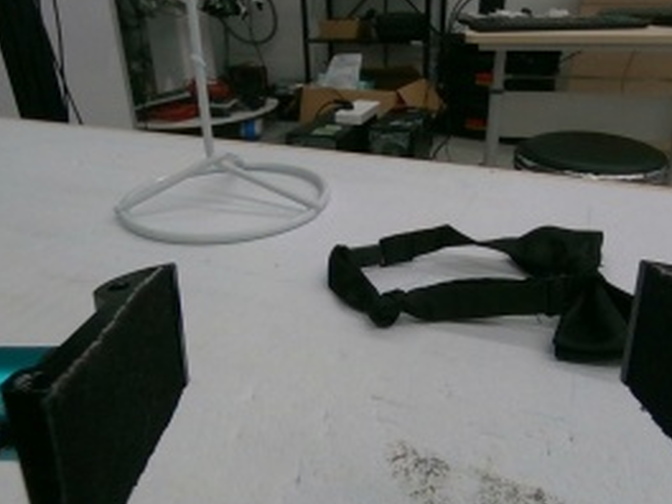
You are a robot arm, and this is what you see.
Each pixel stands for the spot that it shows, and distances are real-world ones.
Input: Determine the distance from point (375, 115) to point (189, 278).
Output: ~1.673 m
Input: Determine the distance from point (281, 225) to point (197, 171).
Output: ~0.123 m
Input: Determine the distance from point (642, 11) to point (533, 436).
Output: ~1.652 m
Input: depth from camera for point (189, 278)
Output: ~0.278 m
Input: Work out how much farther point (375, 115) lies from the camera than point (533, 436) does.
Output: ~1.696 m
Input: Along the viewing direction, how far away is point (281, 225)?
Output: ~0.324 m
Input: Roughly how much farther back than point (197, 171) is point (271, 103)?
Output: ~2.745 m
